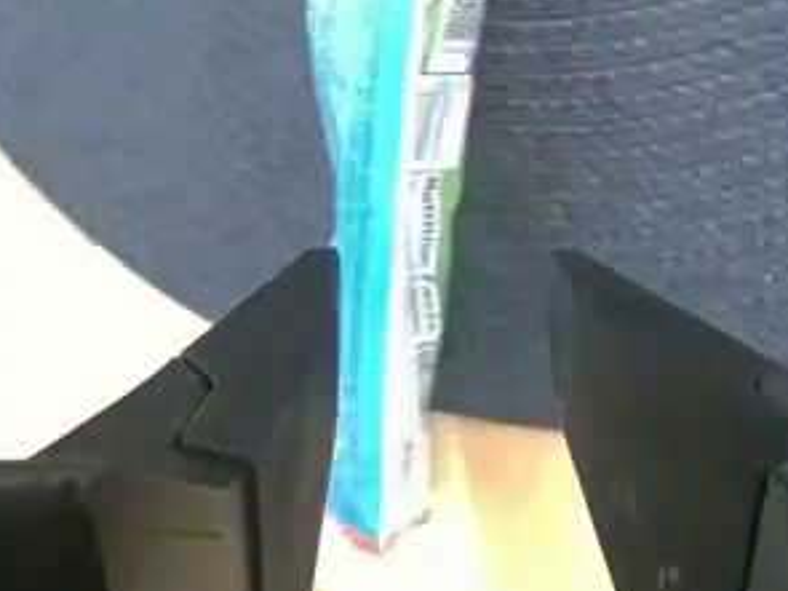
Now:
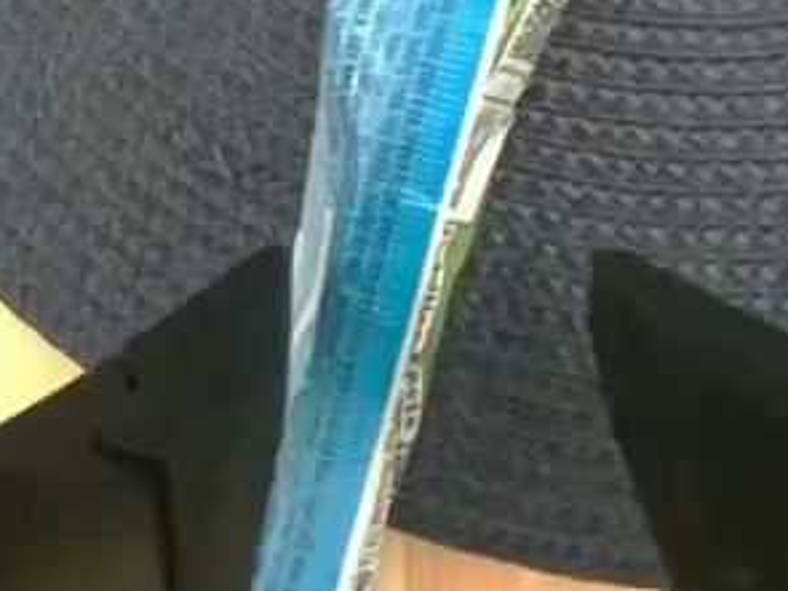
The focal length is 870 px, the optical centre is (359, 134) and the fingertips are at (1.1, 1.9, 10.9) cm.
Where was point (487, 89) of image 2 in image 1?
[428, 67]
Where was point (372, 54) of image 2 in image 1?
[341, 56]
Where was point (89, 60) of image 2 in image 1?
[170, 93]
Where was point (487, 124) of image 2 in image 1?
[443, 94]
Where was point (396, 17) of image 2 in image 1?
[349, 31]
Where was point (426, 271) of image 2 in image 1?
[409, 217]
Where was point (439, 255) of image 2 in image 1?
[429, 199]
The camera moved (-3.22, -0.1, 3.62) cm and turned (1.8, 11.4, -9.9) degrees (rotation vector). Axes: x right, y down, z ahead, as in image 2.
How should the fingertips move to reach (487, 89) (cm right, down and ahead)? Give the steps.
Match in image 1: (428, 67)
Lens distortion: small
Corrected for the turn = (428, 67) rotated by (-1.8, -11.4, 9.9) degrees = (263, 92)
Shift in x = 263 - 487 = -224 px
Pixels from centre = 263 - 359 = -96 px
Depth = (focal length * move right - pixels from centre * move ahead) / shift = (870 * (-3.22) - (-96) * 3.62) / (-224) = (-2801.4 - (-347.52)) / (-224) = -2453.88 / (-224) = 11.0 cm
Right of the camera = (x - centre x) * depth / focal length = (487 - 359) * 11.0 / 870 = 1.6 cm
Down from the camera = (y - centre y) * depth / focal length = (89 - 134) * 11.0 / 870 = -0.6 cm
Offset = (right, down, depth) - fingertips = (1.6, -0.6, 11.0) - (1.1, 1.9, 10.9) = (0.5, -2.5, 0.1) cm
Would the fingertips close on that exact spot? no
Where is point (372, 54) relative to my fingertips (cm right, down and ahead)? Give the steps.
Match in image 1: (341, 56)
Lens distortion: small
Corrected for the turn = (341, 56) rotated by (-1.8, -11.4, 9.9) degrees = (178, 65)
Shift in x = 178 - 372 = -194 px
Pixels from centre = 178 - 359 = -181 px
Depth = (focal length * move right - pixels from centre * move ahead) / shift = (870 * (-3.22) - (-181) * 3.62) / (-194) = (-2801.4 - (-655.22)) / (-194) = -2146.18 / (-194) = 11.1 cm
Right of the camera = (x - centre x) * depth / focal length = (372 - 359) * 11.1 / 870 = 0.2 cm
Down from the camera = (y - centre y) * depth / focal length = (54 - 134) * 11.1 / 870 = -1.0 cm
Offset = (right, down, depth) - fingertips = (0.2, -1.0, 11.1) - (1.1, 1.9, 10.9) = (-0.9, -2.9, 0.2) cm
Would the fingertips close on that exact spot? no
